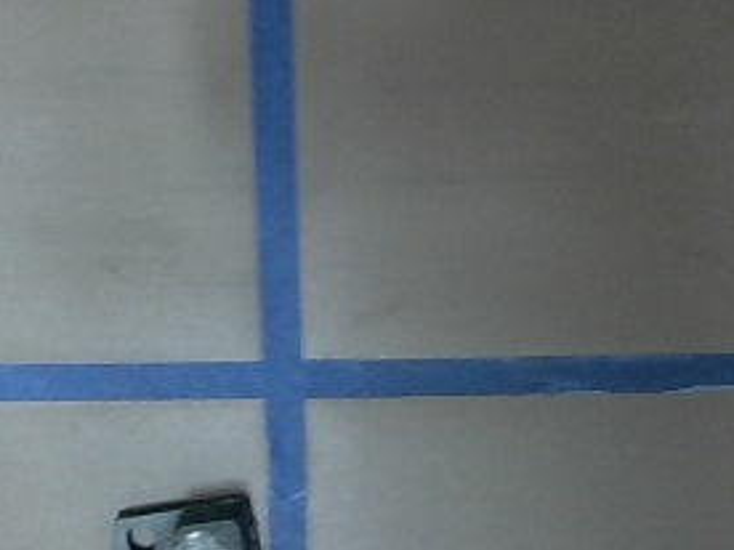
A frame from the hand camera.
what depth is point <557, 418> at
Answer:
309 millimetres
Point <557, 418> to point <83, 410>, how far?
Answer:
118 millimetres
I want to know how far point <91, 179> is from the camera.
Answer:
288 millimetres
